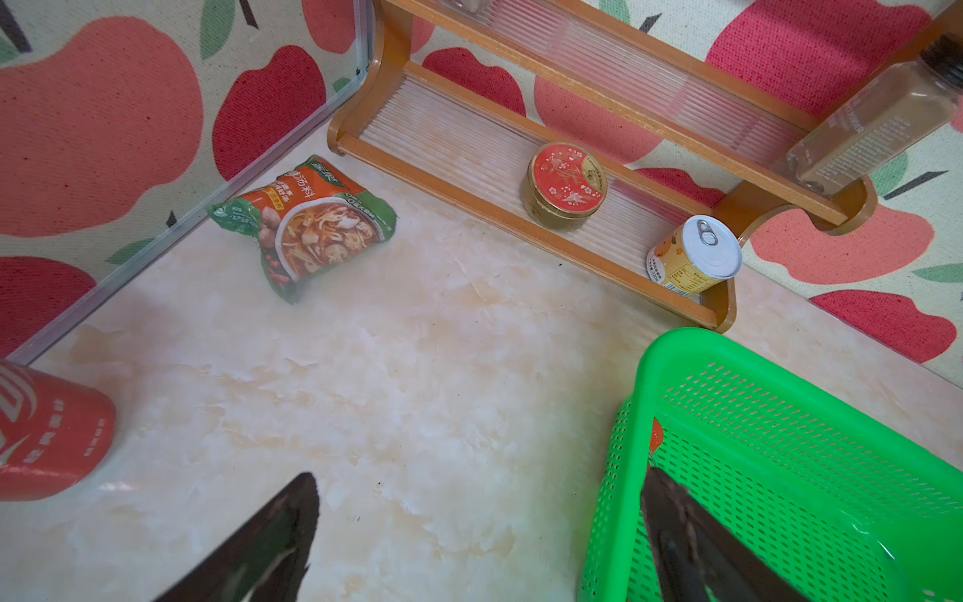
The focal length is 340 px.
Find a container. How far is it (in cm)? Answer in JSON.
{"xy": [567, 180], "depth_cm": 39.9}
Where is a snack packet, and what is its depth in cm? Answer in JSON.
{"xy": [312, 218], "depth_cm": 32.8}
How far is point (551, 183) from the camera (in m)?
0.393
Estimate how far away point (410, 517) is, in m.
0.258
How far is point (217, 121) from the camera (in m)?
0.349
